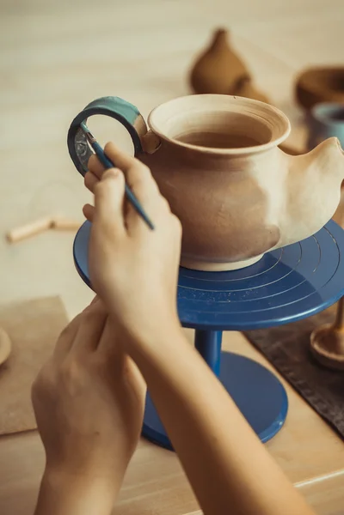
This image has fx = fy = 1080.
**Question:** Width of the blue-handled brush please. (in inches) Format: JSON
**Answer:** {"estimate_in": 0.3}

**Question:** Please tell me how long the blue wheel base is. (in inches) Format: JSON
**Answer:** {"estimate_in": 6.3}

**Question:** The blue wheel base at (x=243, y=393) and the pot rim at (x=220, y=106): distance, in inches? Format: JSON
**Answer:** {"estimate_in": 13.0}

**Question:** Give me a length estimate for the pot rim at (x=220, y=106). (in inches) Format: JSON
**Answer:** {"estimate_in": 5.5}

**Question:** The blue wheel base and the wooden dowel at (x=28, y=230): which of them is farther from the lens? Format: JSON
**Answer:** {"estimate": "wooden dowel"}

